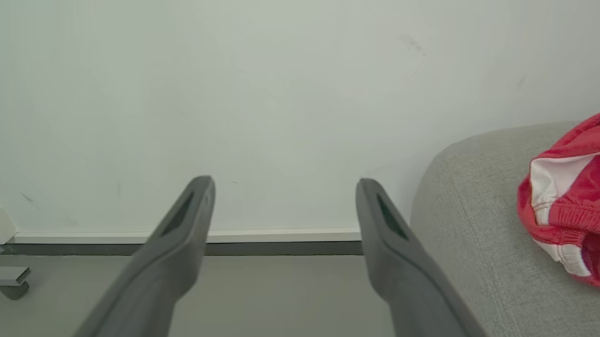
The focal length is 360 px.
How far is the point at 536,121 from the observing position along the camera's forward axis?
584 millimetres

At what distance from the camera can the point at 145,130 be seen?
2.309ft

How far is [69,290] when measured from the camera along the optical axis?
0.815 meters

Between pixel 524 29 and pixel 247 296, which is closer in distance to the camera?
pixel 524 29

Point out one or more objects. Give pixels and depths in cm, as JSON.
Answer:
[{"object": "grey seat", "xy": [482, 225], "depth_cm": 33.6}]

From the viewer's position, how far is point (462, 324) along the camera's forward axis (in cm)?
6.5

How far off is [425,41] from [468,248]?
346mm

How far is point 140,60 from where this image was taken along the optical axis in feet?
2.070

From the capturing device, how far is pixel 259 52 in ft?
1.947

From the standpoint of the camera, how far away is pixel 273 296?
28.46 inches

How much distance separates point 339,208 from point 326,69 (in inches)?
11.16

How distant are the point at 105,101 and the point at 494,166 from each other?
2.204 feet

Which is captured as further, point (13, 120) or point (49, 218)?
point (49, 218)

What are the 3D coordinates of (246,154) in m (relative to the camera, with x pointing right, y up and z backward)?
(-0.107, 0.029, -0.698)

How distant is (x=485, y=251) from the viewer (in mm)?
314

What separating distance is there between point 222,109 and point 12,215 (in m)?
0.685

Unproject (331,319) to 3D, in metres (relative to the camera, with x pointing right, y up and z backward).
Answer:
(0.055, -0.277, -0.659)
